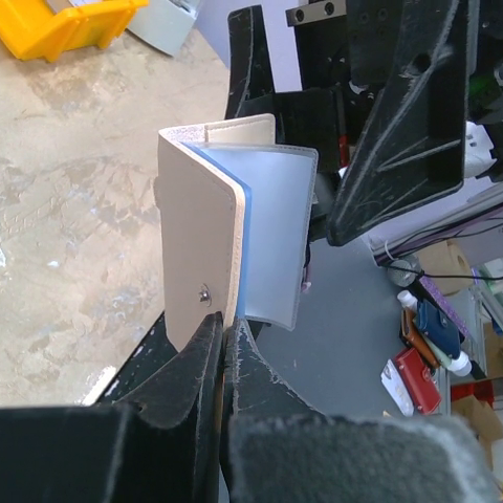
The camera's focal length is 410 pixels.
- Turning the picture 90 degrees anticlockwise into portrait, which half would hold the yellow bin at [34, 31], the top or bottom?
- Bottom.
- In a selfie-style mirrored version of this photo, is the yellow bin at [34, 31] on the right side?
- Yes.
